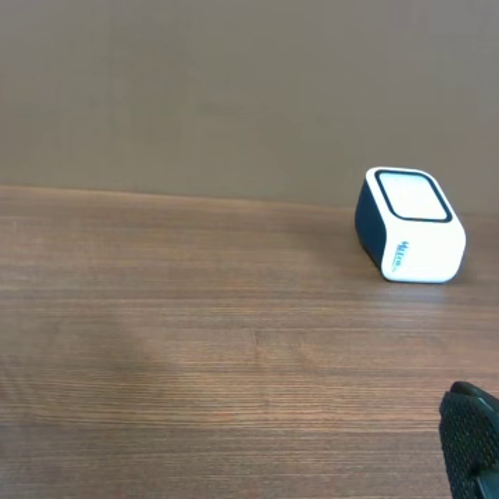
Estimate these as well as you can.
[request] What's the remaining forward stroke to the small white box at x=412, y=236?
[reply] around 0.349 metres
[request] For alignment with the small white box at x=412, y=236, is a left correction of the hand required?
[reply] no
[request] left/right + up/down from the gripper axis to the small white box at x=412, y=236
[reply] right by 0.204 metres; down by 0.117 metres
